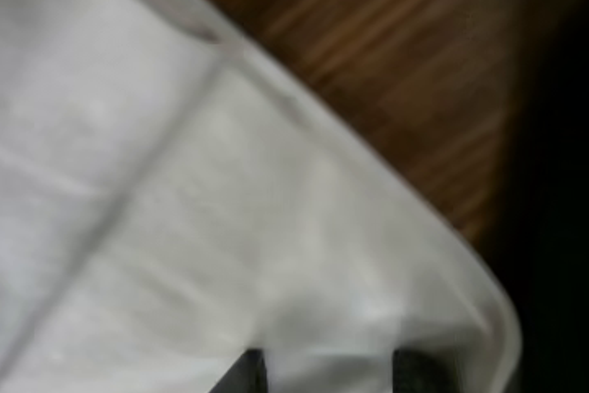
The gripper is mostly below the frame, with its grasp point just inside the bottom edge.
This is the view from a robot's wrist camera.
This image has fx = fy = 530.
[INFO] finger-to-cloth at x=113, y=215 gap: 4.8 cm.
